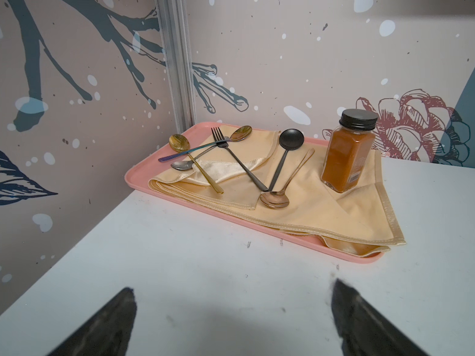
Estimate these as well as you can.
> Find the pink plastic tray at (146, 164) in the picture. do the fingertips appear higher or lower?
lower
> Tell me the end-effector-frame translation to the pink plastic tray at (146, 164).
6.4 in left, 2.4 in down, 11.2 in forward
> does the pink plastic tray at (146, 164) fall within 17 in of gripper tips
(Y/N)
Y
